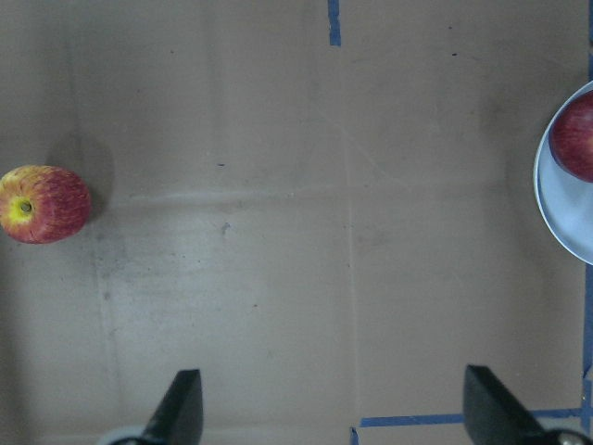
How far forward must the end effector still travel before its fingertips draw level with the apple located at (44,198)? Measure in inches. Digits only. 8
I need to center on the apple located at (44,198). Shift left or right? left
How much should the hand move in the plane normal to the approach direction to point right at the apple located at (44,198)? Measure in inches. left: 9 and up: 2
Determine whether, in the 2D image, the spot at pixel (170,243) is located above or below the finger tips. above
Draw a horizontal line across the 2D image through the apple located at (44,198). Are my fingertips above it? no
